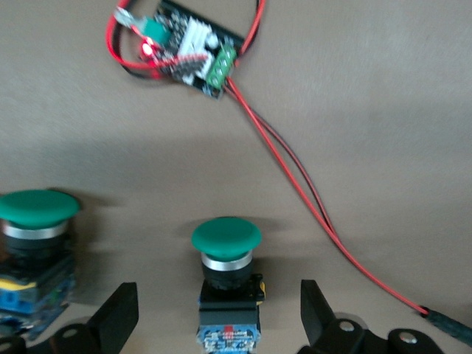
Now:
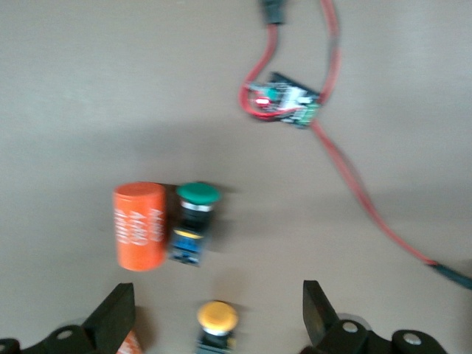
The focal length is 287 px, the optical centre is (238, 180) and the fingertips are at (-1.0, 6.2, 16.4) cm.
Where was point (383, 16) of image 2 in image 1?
out of view
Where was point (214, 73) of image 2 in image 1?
out of view
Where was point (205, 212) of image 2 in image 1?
[47, 240]
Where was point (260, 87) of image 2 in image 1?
[141, 20]
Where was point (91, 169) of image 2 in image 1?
out of view
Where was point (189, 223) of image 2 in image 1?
[17, 262]
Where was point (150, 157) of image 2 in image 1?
out of view
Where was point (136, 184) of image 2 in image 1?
out of view
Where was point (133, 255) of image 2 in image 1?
out of view
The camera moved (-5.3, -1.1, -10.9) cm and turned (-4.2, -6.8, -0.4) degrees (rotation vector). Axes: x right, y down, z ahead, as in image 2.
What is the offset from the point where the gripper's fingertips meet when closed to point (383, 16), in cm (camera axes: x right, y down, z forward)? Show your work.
In image 1: out of view, so can't triangulate
Depth by eye ≈ 23.4 cm
Right of the camera ≈ 12.0 cm
Down from the camera ≈ -13.5 cm
Offset = (right, down, depth) - fingertips = (12.0, -13.5, 23.4) - (-1.0, 6.2, 16.4) = (13.0, -19.7, 7.0) cm
Would the fingertips close on that exact spot? no
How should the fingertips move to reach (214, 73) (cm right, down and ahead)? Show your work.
In image 1: out of view, so can't triangulate
Depth by eye ≈ 26.5 cm
Right of the camera = (x - centre x) × depth / focal length = (214 - 238) × 26.5 / 287 = -2.2 cm
Down from the camera = (y - centre y) × depth / focal length = (73 - 180) × 26.5 / 287 = -9.9 cm
Offset = (right, down, depth) - fingertips = (-2.2, -9.9, 26.5) - (-1.0, 6.2, 16.4) = (-1.2, -16.1, 10.1) cm
Would the fingertips close on that exact spot? no
